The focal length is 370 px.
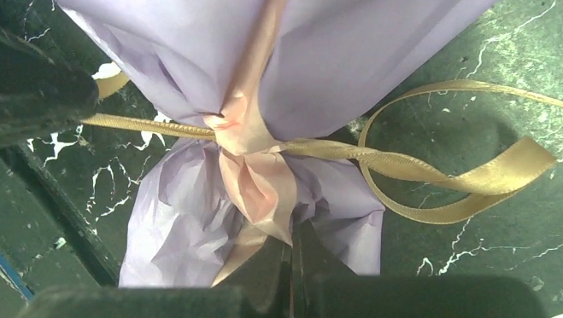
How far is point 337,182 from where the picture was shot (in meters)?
0.12

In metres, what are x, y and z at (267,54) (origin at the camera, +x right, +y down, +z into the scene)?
(-0.003, -0.022, 0.081)

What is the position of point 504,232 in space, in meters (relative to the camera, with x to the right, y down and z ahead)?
(0.082, 0.027, 0.130)

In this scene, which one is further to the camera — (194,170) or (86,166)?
(86,166)

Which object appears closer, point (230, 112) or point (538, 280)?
point (230, 112)

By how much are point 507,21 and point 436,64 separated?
2.4cm

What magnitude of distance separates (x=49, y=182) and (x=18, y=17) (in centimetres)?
8.7

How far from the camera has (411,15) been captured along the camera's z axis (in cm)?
7.5

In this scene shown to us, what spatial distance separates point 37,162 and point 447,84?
21.5 centimetres

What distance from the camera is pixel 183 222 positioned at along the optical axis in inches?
4.46

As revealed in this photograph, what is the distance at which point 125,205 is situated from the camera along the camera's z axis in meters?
0.20

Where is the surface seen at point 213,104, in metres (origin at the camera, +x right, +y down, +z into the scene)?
(-0.015, -0.012, 0.086)

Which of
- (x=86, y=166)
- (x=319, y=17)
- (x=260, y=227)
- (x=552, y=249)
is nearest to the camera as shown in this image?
(x=319, y=17)

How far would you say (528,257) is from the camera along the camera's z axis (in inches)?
5.10

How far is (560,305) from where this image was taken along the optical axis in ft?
0.42

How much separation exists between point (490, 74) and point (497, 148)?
0.03m

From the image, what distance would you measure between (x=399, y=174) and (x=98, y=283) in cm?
19.7

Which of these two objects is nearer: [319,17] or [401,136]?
[319,17]

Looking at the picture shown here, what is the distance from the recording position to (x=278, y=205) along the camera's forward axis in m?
0.10

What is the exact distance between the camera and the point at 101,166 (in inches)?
7.68

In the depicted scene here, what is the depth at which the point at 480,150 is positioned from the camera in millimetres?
126

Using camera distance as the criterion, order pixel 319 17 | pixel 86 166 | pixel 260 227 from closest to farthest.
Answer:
pixel 319 17 < pixel 260 227 < pixel 86 166

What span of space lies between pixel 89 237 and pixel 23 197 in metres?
0.05
